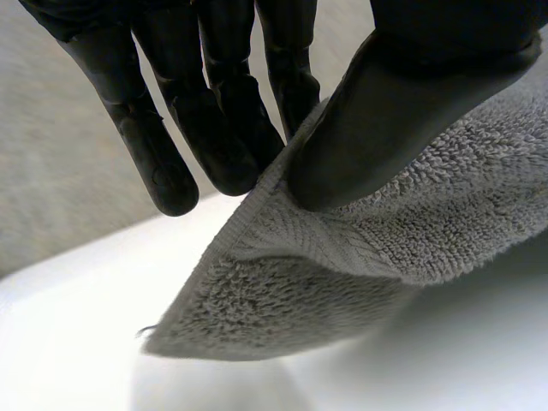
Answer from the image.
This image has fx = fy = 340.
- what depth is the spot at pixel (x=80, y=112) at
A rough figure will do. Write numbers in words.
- fifty-eight centimetres
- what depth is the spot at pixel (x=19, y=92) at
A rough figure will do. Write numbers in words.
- fifty-four centimetres
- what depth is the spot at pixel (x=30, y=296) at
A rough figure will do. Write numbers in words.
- forty-eight centimetres
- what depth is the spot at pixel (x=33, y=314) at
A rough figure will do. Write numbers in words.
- forty-two centimetres
